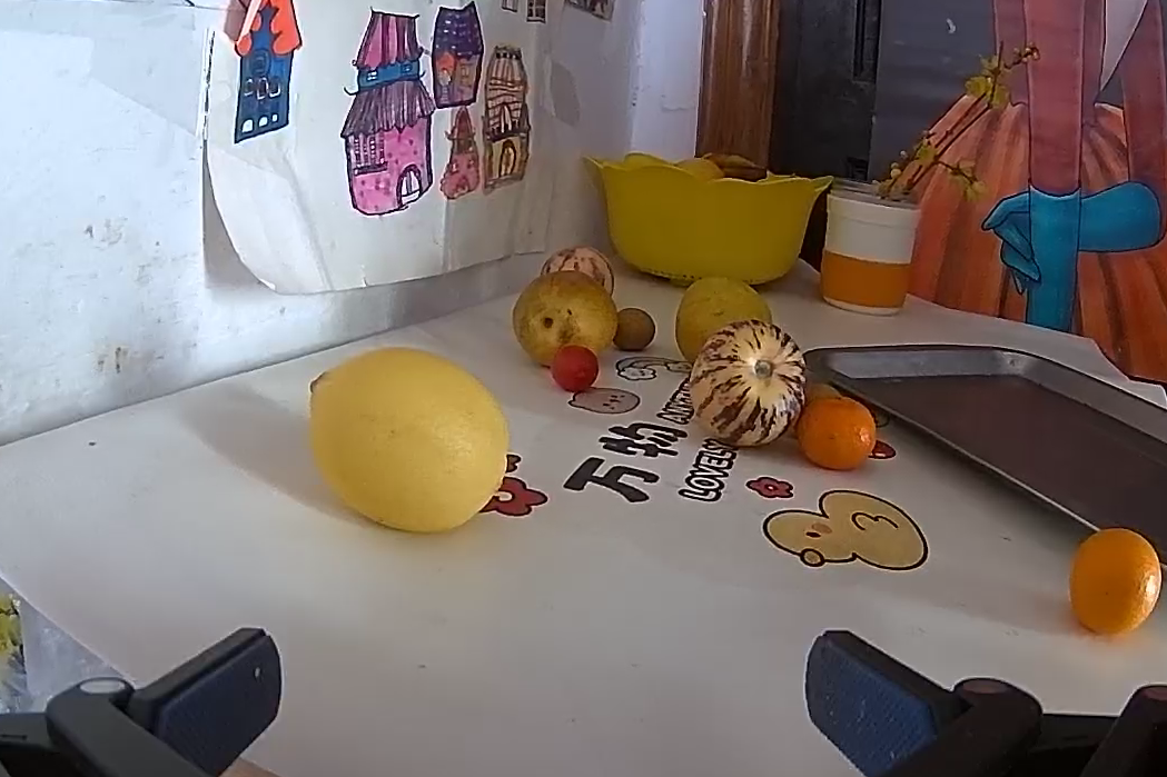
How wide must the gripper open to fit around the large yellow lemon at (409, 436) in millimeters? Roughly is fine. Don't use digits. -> Fifty-nine millimetres.
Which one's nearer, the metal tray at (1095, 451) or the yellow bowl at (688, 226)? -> The metal tray.
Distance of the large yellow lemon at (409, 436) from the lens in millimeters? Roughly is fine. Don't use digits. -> Two hundred thirty-one millimetres.
